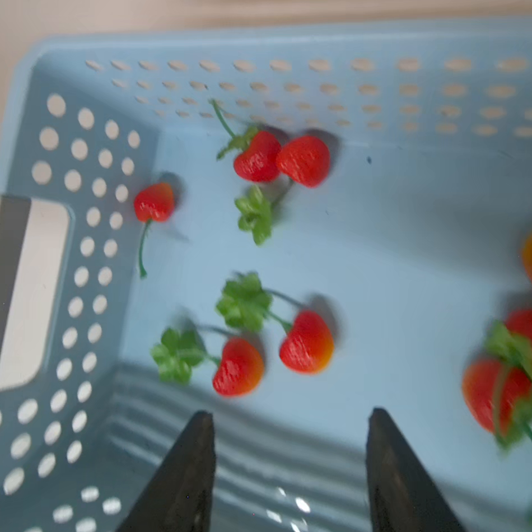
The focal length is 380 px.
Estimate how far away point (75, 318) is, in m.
0.20
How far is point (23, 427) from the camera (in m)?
0.18
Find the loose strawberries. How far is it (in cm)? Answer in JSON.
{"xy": [306, 344], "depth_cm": 17.7}
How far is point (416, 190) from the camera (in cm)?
18.2
